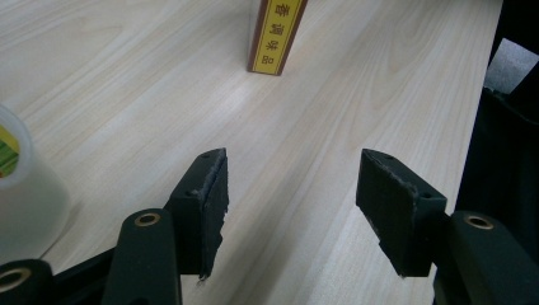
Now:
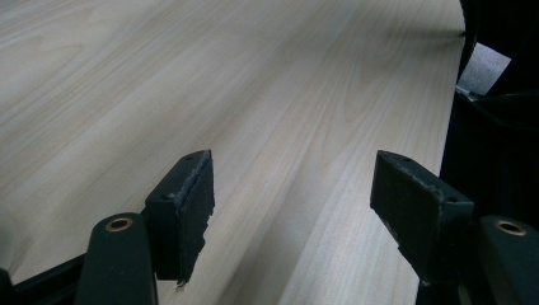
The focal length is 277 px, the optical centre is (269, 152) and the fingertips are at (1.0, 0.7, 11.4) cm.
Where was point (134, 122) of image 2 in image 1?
[171, 100]
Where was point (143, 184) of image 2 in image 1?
[179, 159]
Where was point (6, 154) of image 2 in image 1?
[58, 124]
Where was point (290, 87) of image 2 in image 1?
[318, 73]
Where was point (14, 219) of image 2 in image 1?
[66, 182]
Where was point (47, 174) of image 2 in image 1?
[94, 144]
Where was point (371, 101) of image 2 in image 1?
[399, 89]
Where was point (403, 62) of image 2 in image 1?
[432, 51]
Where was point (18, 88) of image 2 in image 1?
[66, 64]
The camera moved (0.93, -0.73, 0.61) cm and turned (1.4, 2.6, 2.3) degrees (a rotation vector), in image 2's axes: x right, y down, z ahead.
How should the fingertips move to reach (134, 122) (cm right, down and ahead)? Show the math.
Match in image 1: (171, 100)
Lens distortion: small
With the camera's turn undone = (171, 100) rotated by (-1.4, -2.6, -2.3) degrees = (155, 110)
Disparity in x = 155 - 134 = 21 px
Pixels from centre = 155 - 269 = -114 px
Depth = (focal length * move right - pixels from centre * move ahead) / disparity = (277 * 0.93 - (-114) * 0.61) / 21 = (257.61 - (-69.54)) / 21 = 327.15 / 21 = 15.6 cm
Right of the camera = (x - centre x) * depth / focal length = (134 - 269) * 15.6 / 277 = -7.6 cm
Down from the camera = (y - centre y) * depth / focal length = (122 - 152) * 15.6 / 277 = -1.7 cm
From the fingertips = (right, down, depth) - fingertips = (-7.6, -1.7, 15.6) - (1.0, 0.7, 11.4) = (-8.6, -2.4, 4.2) cm
If I closed now, would that point be between the fingertips? no
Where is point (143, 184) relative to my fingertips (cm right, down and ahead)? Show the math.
Match in image 1: (179, 159)
Lens distortion: small
With the camera's turn undone = (179, 159) rotated by (-1.4, -2.6, -2.3) degrees = (165, 170)
Disparity in x = 165 - 143 = 22 px
Pixels from centre = 165 - 269 = -104 px
Depth = (focal length * move right - pixels from centre * move ahead) / disparity = (277 * 0.93 - (-104) * 0.61) / 22 = (257.61 - (-63.44)) / 22 = 321.05 / 22 = 14.6 cm
Right of the camera = (x - centre x) * depth / focal length = (143 - 269) * 14.6 / 277 = -6.6 cm
Down from the camera = (y - centre y) * depth / focal length = (184 - 152) * 14.6 / 277 = 1.7 cm
From the fingertips = (right, down, depth) - fingertips = (-6.6, 1.7, 14.6) - (1.0, 0.7, 11.4) = (-7.6, 1.0, 3.2) cm
If I closed now, would that point be between the fingertips? no
